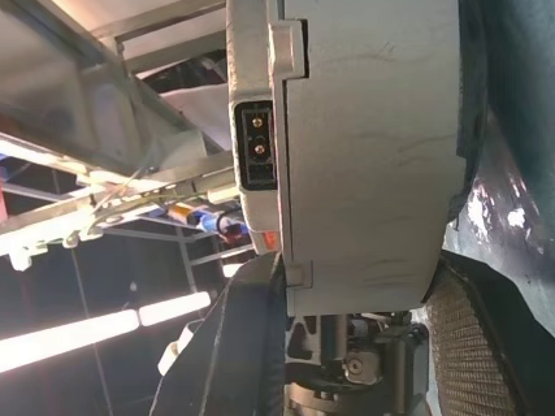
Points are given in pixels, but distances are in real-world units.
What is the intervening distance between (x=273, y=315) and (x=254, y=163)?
2.7 cm

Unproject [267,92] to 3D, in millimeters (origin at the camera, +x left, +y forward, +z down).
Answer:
(2, 84, -19)

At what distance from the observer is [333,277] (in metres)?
0.091

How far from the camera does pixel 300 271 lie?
8.9 centimetres

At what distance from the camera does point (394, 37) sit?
0.071 metres

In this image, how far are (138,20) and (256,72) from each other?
1.069 metres

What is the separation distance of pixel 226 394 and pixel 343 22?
0.052 meters

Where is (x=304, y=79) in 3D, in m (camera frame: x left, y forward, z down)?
(-0.004, 0.071, -0.018)

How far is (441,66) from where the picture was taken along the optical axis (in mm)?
71

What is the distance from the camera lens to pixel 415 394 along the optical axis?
202 millimetres

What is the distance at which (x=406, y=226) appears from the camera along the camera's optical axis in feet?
0.268

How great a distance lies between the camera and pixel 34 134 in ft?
2.614

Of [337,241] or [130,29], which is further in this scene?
[130,29]

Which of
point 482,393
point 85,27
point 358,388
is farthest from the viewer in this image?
point 85,27

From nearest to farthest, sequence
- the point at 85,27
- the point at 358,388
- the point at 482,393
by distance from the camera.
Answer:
the point at 482,393
the point at 358,388
the point at 85,27

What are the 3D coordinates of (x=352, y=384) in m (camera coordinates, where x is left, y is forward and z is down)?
(-0.029, 0.196, 0.068)

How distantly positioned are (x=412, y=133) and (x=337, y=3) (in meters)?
0.021

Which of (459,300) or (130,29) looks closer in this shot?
(459,300)

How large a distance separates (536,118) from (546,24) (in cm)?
1.6

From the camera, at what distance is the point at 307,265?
0.289ft

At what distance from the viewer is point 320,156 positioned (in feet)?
0.244

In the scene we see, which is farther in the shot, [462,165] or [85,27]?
[85,27]
